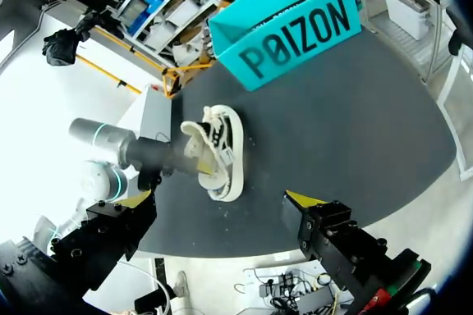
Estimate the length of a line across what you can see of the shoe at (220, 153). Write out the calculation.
True span: about 13.5 cm
Edges: (184, 154), (242, 153)
Span in pixels = sqrt((242 - 184)^2 + (154 - 153)^2) = 58 px
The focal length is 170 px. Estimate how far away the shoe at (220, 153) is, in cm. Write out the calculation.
Distance = focal length * true span / span in pixels = 170 * 13.5 / 58 = 39.6 cm
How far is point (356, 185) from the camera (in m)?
0.228
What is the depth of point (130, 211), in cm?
7.6
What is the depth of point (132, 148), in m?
0.344
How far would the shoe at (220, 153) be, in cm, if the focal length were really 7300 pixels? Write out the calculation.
Distance = focal length * true span / span in pixels = 7300 * 13.5 / 58 = 1699.1 cm
